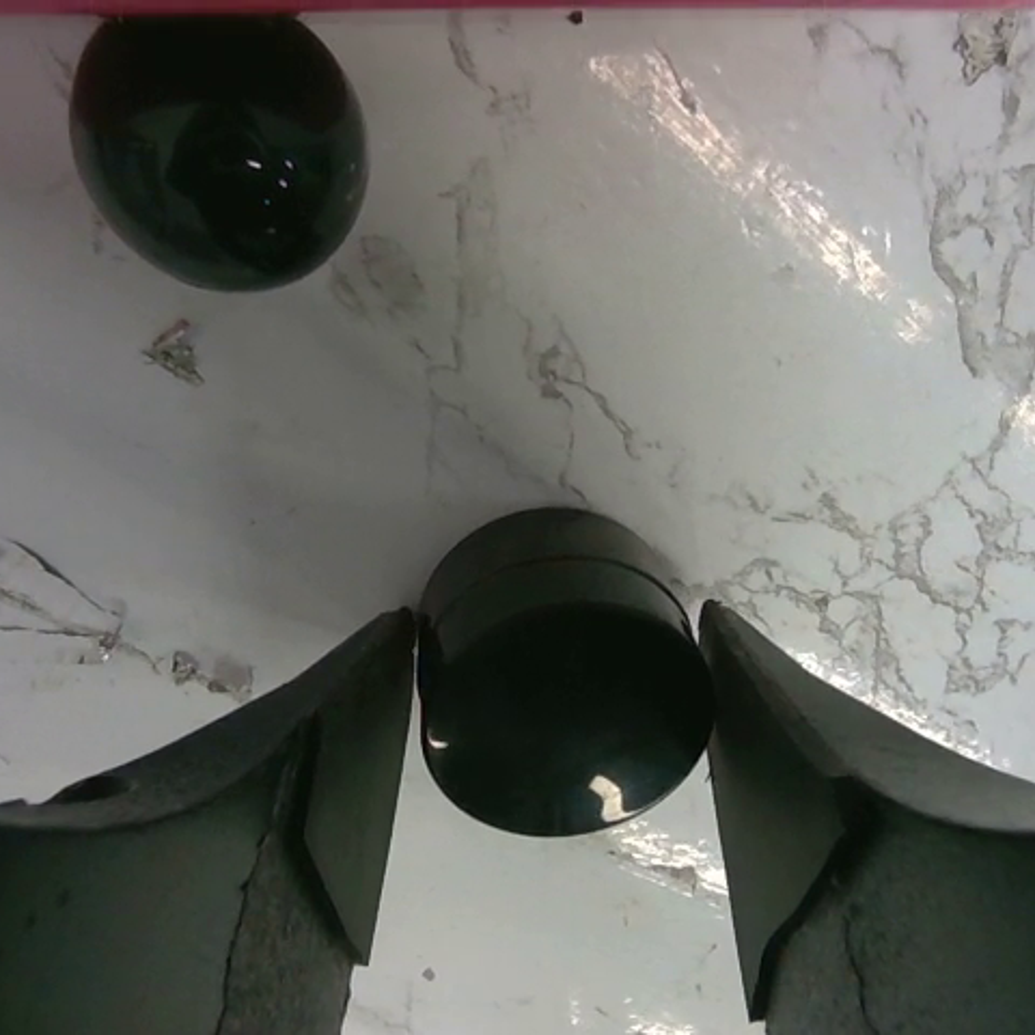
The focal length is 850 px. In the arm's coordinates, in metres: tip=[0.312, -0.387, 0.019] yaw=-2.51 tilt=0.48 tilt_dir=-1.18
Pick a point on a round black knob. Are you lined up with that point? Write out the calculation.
Round black knob: at (218, 130)
Where the gripper would land: (555, 626)
Offset right in the picture ~ -0.037 m
Offset up in the picture ~ 0.079 m
Picture right, in the arm's axes = (cos(yaw), sin(yaw)) = (cos(-2.51), sin(-2.51)) = (-0.807, -0.590)
Picture up, in the arm's axes = (-sin(yaw), cos(yaw)) = (0.590, -0.807)
Move = offset right * picture right + offset up * picture up = -0.037 * (-0.807, -0.590) + 0.079 * (0.590, -0.807) = (0.076, -0.042) m
Goal = tip + move = (0.312, -0.387) + (0.076, -0.042) = (0.388, -0.429) m
Length of the move = sqrt(0.076**2 + (-0.042)**2) = 0.087 m
Lined up (within 0.02 m)? 0.087 >= 0.02, so no
